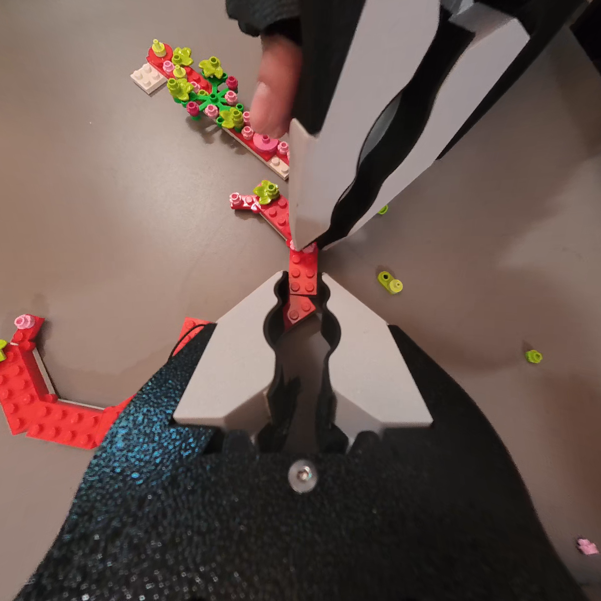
Prompt: depth check: pixel (577,18) vs pixel (589,167), which is farther
Response: Pixel (577,18).

Prompt: How far does pixel (406,283) lie from the point of view of this shot? In mm, please.
Response: 157 millimetres.

Prompt: which one is more distant pixel (527,241) or pixel (122,316)
Response: Pixel (527,241).

Prompt: Can you tell how far pixel (568,188) is from the camera? In mm, please.
Response: 176 millimetres.

Prompt: What's the range from the camera to pixel (213,161)? In mm, please.
Response: 167 millimetres.

